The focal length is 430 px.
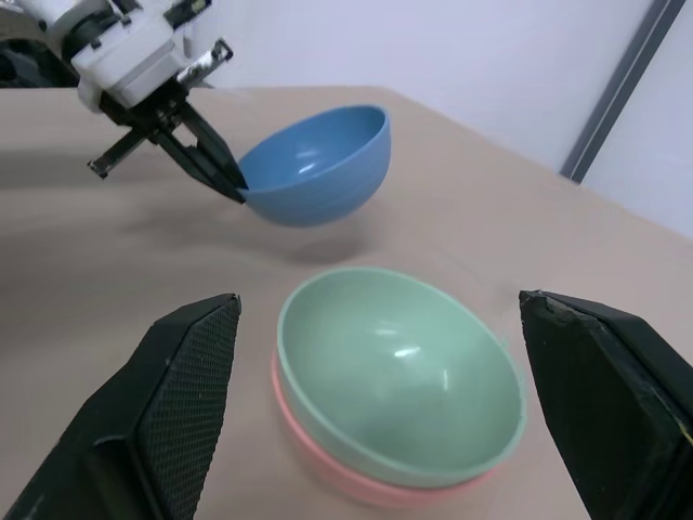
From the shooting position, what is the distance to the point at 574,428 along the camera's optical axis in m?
0.075

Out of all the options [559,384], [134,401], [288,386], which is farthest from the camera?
[288,386]

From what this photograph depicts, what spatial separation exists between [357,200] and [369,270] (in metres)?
0.063

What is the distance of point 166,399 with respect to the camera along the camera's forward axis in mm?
63

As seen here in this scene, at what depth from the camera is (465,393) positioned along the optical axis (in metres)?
0.265

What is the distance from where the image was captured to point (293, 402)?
199 mm

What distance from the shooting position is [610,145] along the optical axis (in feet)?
2.726

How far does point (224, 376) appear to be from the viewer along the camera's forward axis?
0.090 m

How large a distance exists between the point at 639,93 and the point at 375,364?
2.694ft

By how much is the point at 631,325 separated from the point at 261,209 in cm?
27.5

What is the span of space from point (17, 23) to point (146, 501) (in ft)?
1.016

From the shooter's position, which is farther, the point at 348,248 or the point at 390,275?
the point at 348,248

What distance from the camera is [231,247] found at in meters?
0.359

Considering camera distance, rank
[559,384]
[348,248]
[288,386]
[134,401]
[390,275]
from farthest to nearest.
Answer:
[348,248]
[390,275]
[288,386]
[559,384]
[134,401]

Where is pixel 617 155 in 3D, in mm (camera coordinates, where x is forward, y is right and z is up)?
(826, 538, 202)

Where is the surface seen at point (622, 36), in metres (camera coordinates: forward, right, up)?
(0.780, 0.517, 0.410)

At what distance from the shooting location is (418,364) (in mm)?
293

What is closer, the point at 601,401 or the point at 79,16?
the point at 601,401

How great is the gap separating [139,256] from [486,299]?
29.8 cm

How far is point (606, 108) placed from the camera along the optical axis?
81.8cm

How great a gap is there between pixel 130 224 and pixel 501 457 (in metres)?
0.321

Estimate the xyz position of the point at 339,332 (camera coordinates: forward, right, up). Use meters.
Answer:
(0.280, -0.001, -0.048)

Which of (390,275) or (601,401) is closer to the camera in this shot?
(601,401)
